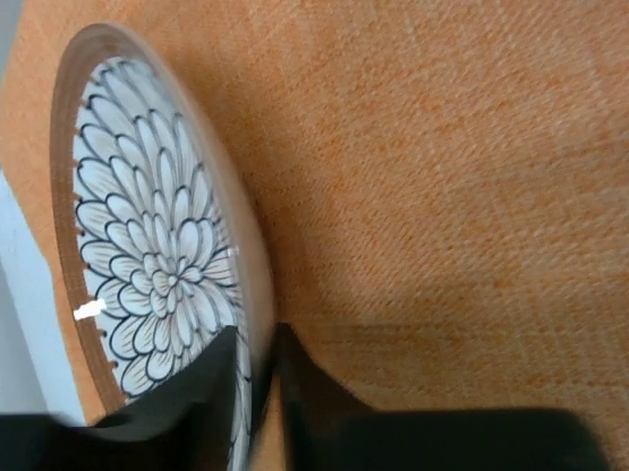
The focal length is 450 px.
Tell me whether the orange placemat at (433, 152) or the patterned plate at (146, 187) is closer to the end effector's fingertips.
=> the orange placemat
